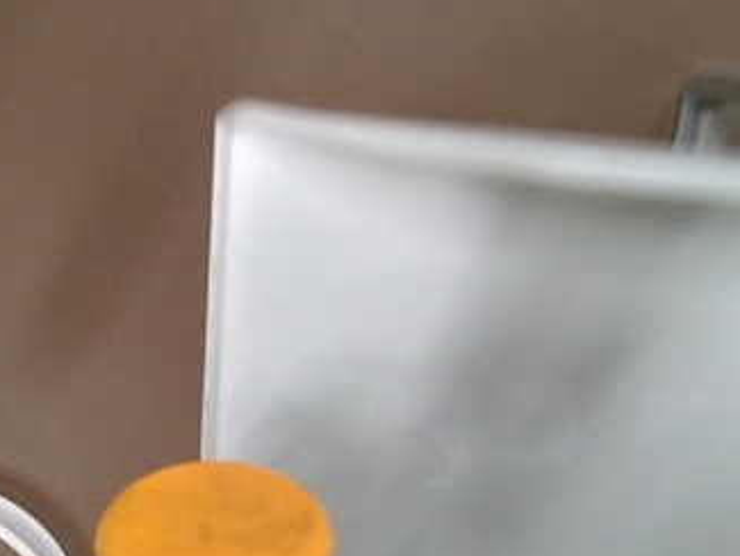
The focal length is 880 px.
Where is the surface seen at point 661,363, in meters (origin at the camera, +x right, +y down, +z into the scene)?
(0.065, 0.019, 0.204)

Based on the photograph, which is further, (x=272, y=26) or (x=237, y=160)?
(x=272, y=26)

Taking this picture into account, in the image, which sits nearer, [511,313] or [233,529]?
[233,529]

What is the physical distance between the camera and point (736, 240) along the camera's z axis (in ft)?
0.64

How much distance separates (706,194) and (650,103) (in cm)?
25.0

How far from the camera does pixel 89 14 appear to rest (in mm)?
429

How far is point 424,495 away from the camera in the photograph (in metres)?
0.22

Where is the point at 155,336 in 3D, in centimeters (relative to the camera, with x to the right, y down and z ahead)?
(-11.8, 3.2, 47.6)

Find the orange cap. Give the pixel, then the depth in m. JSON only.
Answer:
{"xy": [215, 545], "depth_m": 0.133}

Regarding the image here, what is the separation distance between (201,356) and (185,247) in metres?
0.06

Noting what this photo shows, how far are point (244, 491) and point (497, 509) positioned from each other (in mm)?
92

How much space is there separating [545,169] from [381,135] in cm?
3.7

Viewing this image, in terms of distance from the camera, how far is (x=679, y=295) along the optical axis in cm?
20.0

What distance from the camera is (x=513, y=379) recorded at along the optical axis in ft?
0.69

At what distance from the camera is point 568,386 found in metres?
0.21

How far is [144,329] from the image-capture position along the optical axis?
47.5cm

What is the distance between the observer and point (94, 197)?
0.46 metres
